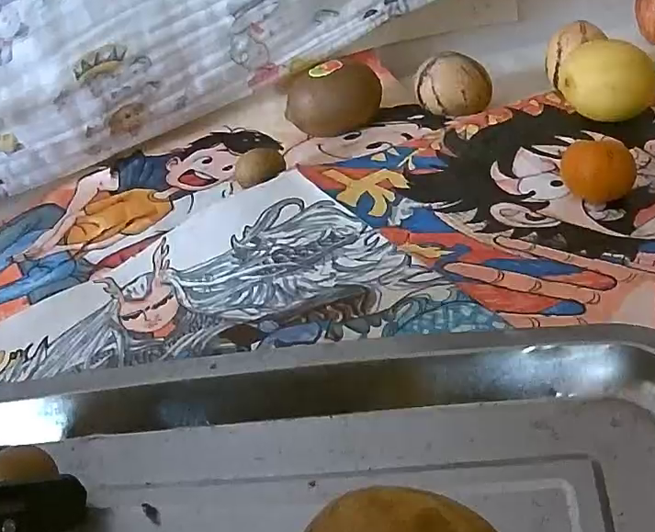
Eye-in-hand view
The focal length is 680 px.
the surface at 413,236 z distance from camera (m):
0.32
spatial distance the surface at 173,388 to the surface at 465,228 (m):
0.16
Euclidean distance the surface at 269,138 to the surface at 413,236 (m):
0.19
